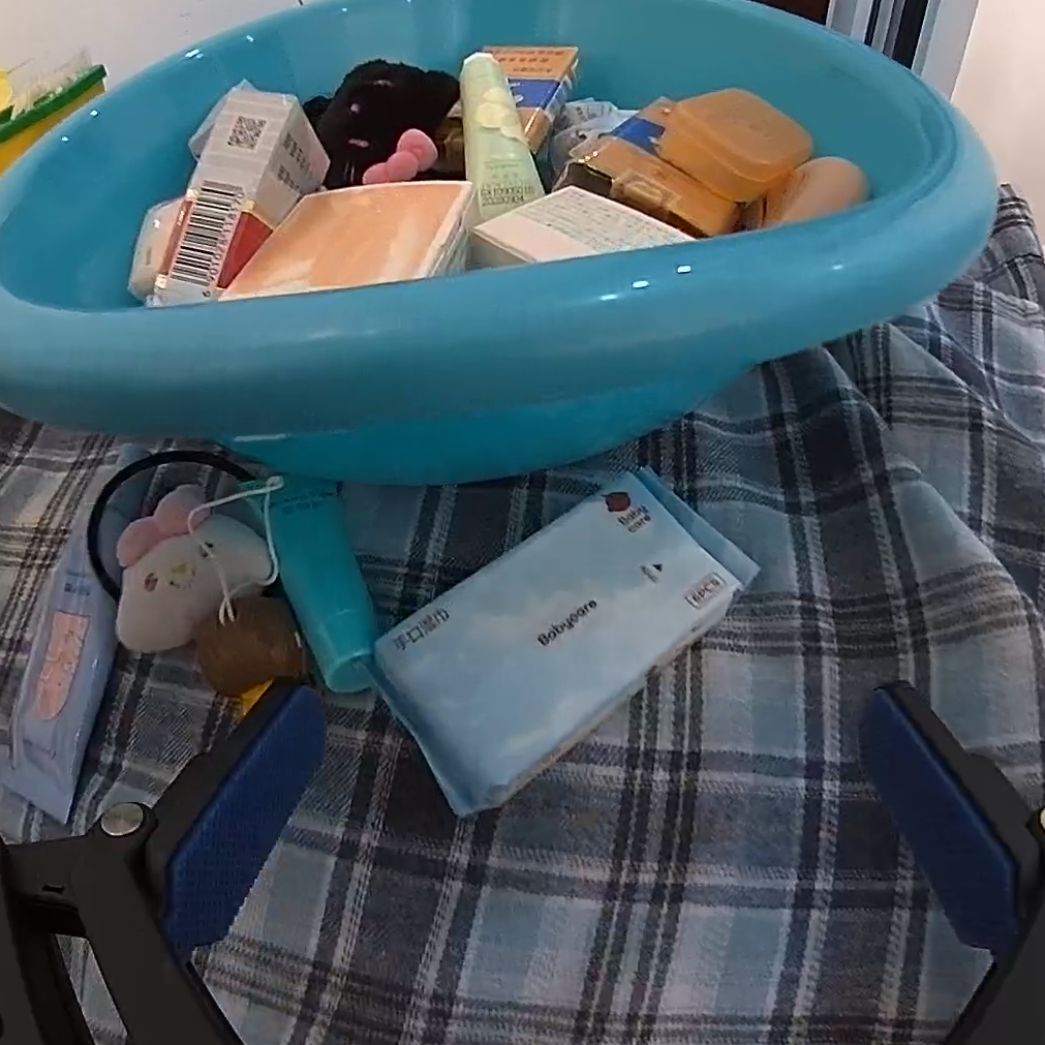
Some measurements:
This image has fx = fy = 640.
Width of the light blue Babycare wet-wipe pack at pixel (524, 656) greater than 1.9 centimeters?
Yep.
How far is the light blue Babycare wet-wipe pack at pixel (524, 656) from me, looking through this camera (centimeters)? Just the number.
12.7
which is deeper the plaid shirt at pixel (696, 941) or the pink plush toy at pixel (415, 152)
pink plush toy
